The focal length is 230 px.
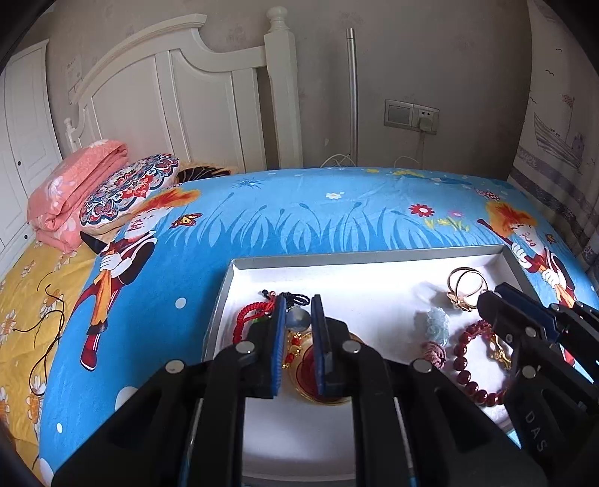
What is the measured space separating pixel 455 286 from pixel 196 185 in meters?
0.40

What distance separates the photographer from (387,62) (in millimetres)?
471

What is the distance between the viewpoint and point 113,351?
0.510 feet

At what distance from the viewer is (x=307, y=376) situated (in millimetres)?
132

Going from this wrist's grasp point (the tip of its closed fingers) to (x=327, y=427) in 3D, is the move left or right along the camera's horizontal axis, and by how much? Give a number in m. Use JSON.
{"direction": "right", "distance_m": 0.019}

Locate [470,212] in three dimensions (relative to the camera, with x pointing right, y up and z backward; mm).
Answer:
(266, 53, -282)

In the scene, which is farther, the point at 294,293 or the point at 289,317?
the point at 294,293

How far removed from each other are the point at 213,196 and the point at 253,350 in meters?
0.30

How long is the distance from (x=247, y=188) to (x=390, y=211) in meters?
0.21

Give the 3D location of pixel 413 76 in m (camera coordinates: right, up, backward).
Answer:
(0.335, 0.497, -0.476)

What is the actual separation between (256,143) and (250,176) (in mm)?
403

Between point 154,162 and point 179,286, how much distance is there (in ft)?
1.80

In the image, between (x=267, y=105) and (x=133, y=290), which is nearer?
(x=133, y=290)

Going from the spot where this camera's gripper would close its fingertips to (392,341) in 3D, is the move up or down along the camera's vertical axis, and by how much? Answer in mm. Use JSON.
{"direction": "down", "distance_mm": 38}

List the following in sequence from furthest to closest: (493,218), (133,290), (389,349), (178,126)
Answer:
(178,126), (493,218), (133,290), (389,349)

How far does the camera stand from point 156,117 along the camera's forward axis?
0.68 meters

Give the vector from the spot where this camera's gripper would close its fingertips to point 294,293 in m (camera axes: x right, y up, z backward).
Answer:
(-0.003, -0.004, -0.058)

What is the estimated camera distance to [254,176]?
368 millimetres

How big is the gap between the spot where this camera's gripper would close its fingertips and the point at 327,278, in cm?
7.1

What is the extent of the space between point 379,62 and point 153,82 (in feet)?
2.61

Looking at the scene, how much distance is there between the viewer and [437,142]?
1.924 feet

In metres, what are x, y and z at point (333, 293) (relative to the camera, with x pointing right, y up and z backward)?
(0.030, -0.039, -0.192)

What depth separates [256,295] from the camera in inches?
7.53

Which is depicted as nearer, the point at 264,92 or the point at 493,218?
the point at 493,218

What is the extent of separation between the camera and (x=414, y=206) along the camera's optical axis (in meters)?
0.29

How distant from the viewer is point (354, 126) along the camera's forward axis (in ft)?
1.85

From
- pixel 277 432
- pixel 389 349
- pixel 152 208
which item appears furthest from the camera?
pixel 152 208
